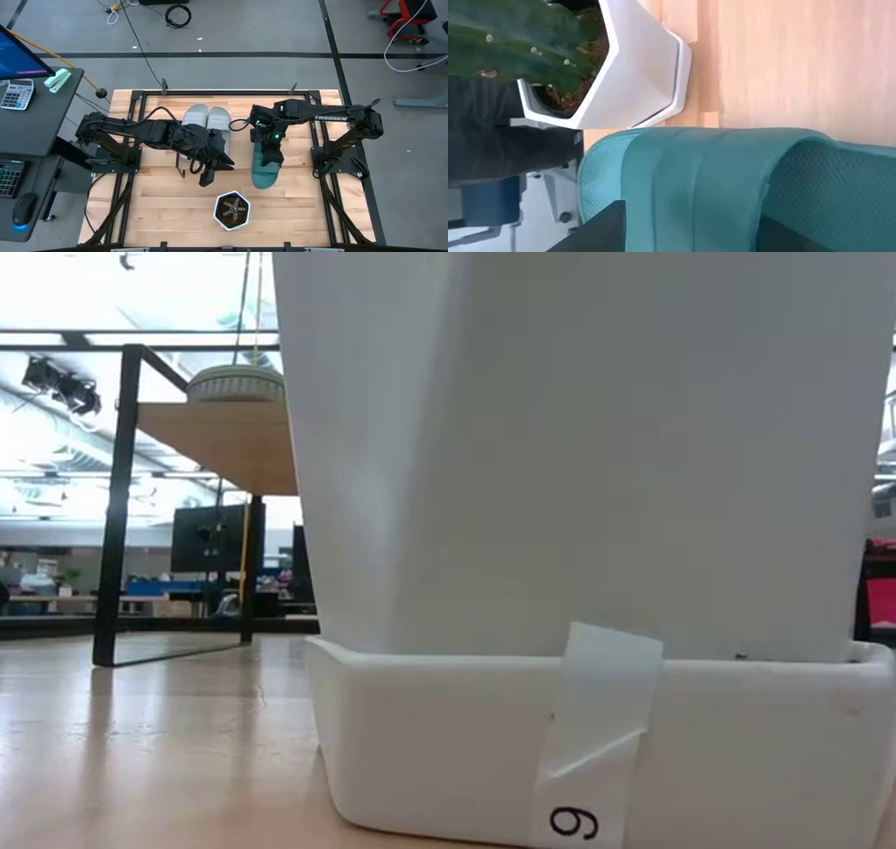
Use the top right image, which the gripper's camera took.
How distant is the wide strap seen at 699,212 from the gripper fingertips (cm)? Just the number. 0.7
